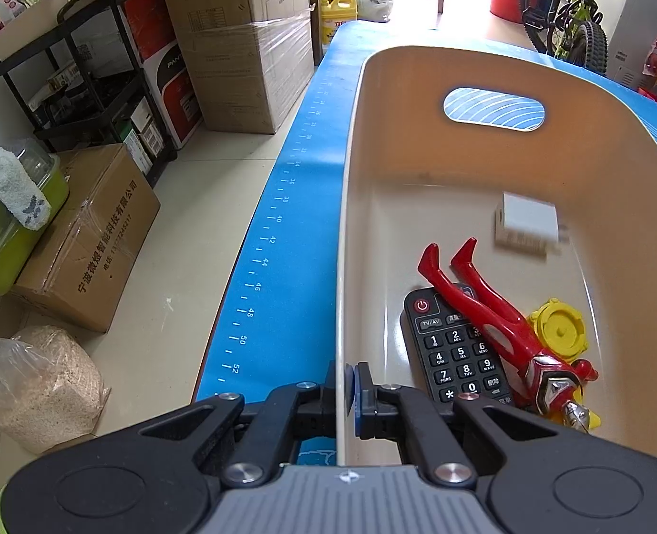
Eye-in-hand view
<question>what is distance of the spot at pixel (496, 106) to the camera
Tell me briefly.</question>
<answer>Depth: 13 in.</answer>
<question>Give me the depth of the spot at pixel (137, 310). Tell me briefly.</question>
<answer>Maybe 29 in.</answer>
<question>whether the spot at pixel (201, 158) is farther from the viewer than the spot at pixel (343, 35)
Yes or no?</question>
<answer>Yes.</answer>
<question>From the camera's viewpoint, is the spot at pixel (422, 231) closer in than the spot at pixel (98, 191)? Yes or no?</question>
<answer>Yes.</answer>
